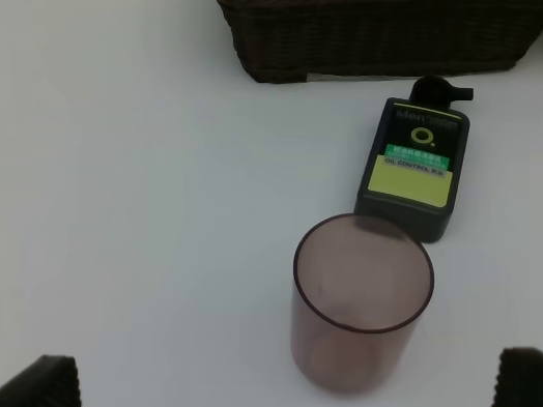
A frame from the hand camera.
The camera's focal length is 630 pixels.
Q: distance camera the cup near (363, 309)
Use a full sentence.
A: From the viewpoint of this photo, the cup near (363, 309) is 0.383 m away.
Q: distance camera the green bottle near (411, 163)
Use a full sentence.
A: From the viewpoint of this photo, the green bottle near (411, 163) is 0.437 m away.
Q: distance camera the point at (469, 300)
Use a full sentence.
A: From the viewpoint of this photo, the point at (469, 300) is 0.416 m away.
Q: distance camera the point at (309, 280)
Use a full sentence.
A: From the viewpoint of this photo, the point at (309, 280) is 0.345 m away.
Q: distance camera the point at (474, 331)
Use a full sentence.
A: From the viewpoint of this photo, the point at (474, 331) is 0.402 m away.
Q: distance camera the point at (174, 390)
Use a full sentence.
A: From the viewpoint of this photo, the point at (174, 390) is 0.374 m away.
